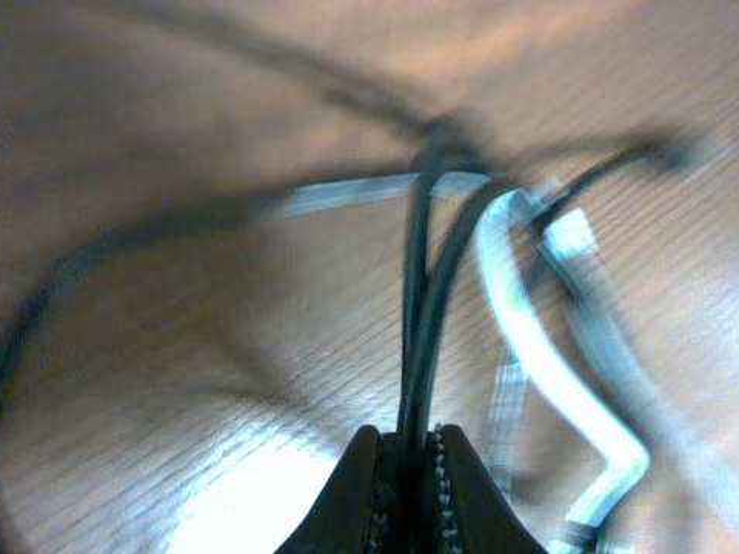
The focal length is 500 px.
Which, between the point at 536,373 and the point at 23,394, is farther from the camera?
the point at 536,373

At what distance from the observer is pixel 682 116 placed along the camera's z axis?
0.18 m

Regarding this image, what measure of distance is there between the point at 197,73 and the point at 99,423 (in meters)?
0.09

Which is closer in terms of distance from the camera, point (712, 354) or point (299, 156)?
point (299, 156)

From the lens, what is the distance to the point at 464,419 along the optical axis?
14.8 centimetres

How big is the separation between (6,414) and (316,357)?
6.8 centimetres

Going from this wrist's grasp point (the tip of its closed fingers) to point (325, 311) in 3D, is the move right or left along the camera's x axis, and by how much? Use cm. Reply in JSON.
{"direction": "left", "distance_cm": 1.9}

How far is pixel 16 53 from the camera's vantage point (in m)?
0.12

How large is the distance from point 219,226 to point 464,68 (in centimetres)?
8.7

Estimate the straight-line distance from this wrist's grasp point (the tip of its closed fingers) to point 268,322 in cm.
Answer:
5.3

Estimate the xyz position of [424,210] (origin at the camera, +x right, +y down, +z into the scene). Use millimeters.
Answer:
(16, -20, 146)

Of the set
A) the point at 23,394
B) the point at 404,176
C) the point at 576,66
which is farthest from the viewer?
the point at 576,66

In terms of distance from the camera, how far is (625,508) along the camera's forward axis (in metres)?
0.17

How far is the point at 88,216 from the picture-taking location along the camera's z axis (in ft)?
0.39

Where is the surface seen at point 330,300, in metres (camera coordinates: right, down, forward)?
(-0.010, 0.006, 0.136)

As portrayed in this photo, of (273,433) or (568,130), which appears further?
(568,130)

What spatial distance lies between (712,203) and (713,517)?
4.72 inches

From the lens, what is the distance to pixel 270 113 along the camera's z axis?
133mm

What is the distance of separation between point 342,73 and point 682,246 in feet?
0.45

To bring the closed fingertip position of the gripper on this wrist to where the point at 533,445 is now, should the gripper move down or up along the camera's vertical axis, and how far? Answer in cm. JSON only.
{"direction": "down", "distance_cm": 2.0}

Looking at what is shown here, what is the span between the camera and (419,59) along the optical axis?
5.76 inches

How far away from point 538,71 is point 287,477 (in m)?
0.14

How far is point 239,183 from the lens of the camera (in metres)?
0.13

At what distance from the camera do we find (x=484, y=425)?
0.15 m

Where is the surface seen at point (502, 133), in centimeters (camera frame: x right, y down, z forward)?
(4.2, -4.5, 15.4)

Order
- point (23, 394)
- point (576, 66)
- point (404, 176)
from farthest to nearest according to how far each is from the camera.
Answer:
point (576, 66), point (404, 176), point (23, 394)

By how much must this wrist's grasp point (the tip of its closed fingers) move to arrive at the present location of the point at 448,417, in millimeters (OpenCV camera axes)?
(16, 8, 51)
